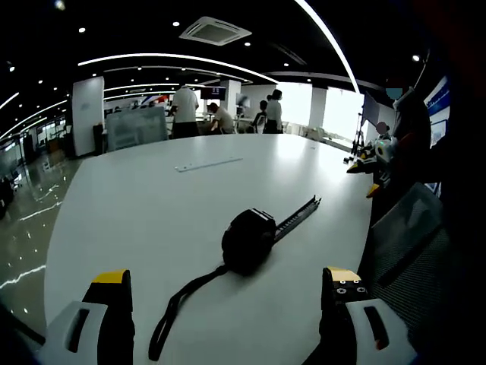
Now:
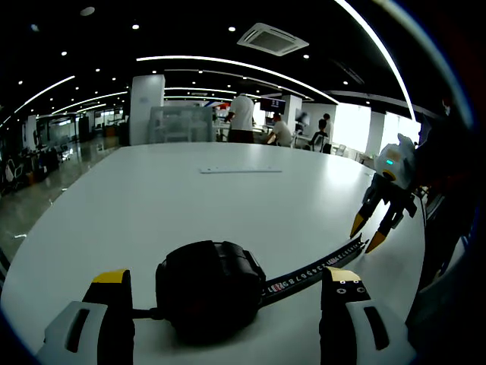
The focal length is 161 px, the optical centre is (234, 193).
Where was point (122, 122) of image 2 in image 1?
[65, 134]
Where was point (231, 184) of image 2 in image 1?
[209, 176]
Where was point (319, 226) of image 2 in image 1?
[283, 195]
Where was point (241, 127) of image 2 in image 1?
[186, 119]
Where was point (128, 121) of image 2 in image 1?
[72, 131]
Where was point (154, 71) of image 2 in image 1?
[94, 74]
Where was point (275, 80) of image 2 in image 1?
[214, 68]
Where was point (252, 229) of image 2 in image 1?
[242, 205]
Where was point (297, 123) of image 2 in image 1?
[238, 107]
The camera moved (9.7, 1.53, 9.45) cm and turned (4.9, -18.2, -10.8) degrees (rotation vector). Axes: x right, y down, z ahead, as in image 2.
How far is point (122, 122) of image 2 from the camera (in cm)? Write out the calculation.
Same point in image 1: (65, 134)
Lens distortion: too large to triangulate
Depth by eye ~ 401.2 cm
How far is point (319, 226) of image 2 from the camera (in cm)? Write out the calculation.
Same point in image 1: (283, 195)
Lens distortion: too large to triangulate
Depth by eye ~ 27.9 cm
